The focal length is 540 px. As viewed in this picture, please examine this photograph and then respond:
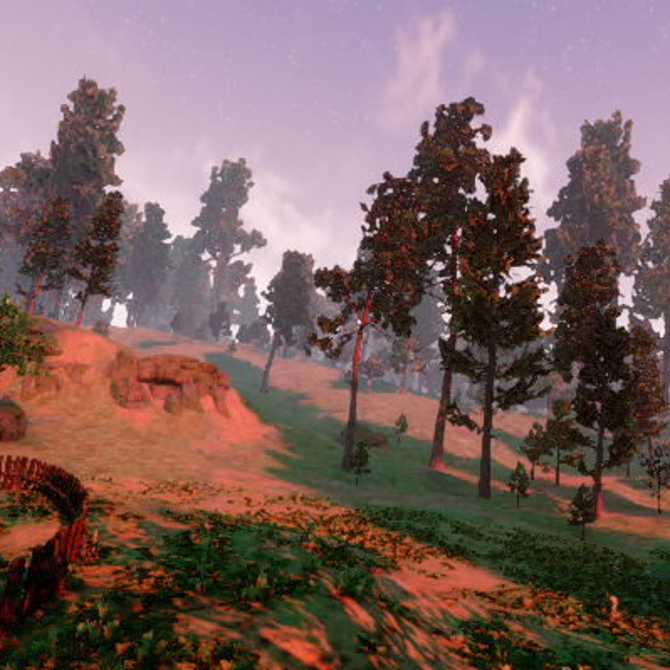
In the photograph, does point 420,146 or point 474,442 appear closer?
point 420,146

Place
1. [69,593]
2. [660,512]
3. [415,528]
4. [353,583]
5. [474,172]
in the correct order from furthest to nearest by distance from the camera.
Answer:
[474,172]
[660,512]
[415,528]
[353,583]
[69,593]

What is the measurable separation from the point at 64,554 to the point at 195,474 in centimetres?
2932

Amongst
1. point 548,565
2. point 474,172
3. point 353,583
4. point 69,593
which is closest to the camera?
point 69,593

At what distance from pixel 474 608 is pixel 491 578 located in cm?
555

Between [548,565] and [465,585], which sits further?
[548,565]

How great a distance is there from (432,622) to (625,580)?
44.8 feet

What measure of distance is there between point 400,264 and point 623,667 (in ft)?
145

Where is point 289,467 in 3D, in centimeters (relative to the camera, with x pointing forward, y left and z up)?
(4752, 370, -1158)

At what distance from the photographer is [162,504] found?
64.4 ft

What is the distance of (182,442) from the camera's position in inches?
1910

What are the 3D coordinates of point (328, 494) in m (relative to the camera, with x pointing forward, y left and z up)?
(39.53, 0.29, -11.66)

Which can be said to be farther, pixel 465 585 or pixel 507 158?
pixel 507 158

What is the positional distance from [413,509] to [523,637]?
23744mm

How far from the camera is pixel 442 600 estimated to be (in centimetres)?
1582

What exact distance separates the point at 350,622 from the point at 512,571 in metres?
13.8

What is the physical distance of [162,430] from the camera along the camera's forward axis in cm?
5059

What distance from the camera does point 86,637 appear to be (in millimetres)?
8853

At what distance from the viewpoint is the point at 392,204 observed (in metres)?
55.7

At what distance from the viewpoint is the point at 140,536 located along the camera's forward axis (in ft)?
51.6

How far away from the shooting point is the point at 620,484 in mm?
55497

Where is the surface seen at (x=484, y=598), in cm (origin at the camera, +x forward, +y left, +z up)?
(1678, -483, -839)

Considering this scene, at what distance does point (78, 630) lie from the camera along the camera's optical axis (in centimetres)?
872
